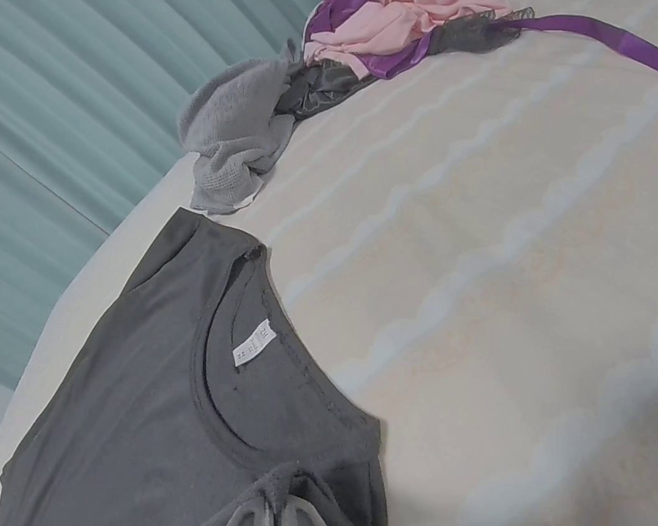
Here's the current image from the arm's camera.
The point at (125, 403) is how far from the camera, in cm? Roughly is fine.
Looks like 21 centimeters.

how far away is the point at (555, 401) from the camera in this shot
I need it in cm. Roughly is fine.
9 centimeters or so.

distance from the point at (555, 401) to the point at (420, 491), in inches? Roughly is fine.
Just about 2 inches.

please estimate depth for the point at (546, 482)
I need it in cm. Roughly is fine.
8 centimeters or so.

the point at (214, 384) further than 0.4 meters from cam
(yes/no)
No.

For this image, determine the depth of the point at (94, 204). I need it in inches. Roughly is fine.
54 inches or so.

